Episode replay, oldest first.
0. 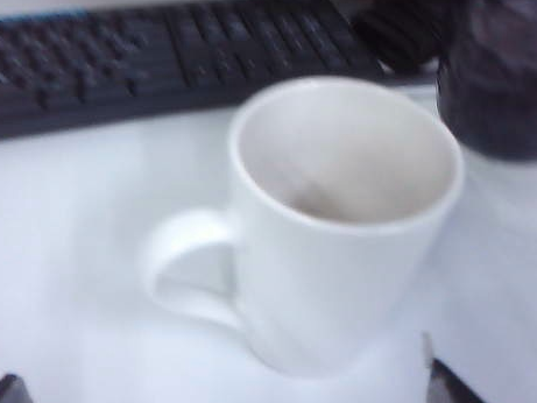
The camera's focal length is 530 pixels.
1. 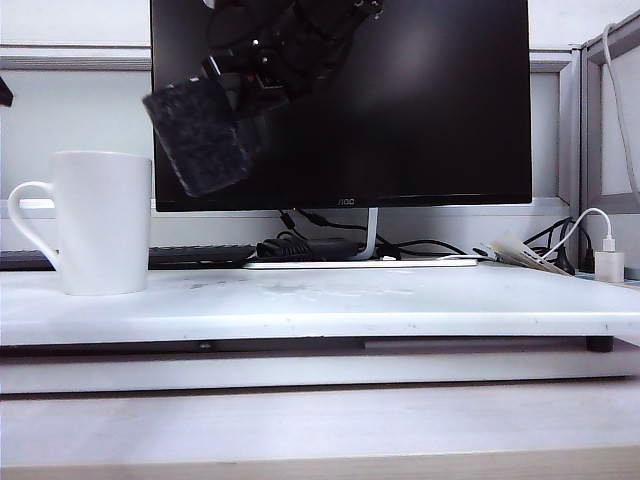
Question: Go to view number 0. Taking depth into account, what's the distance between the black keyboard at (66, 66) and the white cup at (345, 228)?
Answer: Approximately 0.295 m

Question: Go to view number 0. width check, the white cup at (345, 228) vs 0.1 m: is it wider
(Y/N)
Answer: N

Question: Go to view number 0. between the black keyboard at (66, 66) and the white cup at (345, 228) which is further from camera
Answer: The black keyboard

